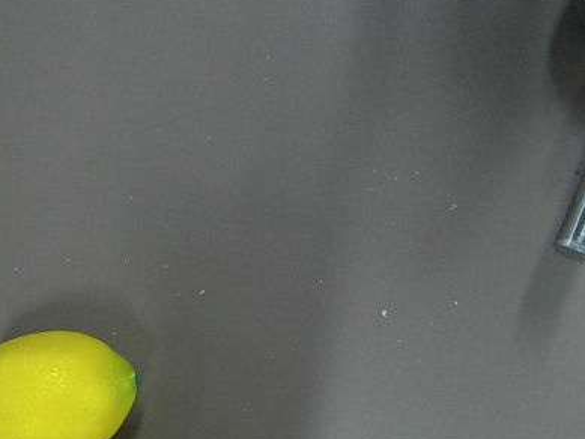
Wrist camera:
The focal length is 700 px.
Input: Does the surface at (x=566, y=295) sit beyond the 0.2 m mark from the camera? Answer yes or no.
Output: yes
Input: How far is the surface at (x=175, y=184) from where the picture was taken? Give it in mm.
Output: 379 mm
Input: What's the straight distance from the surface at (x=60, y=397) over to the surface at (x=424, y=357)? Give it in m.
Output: 0.181 m
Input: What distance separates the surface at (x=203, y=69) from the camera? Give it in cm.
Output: 38.2 cm
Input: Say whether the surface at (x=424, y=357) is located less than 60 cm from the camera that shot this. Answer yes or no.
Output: yes
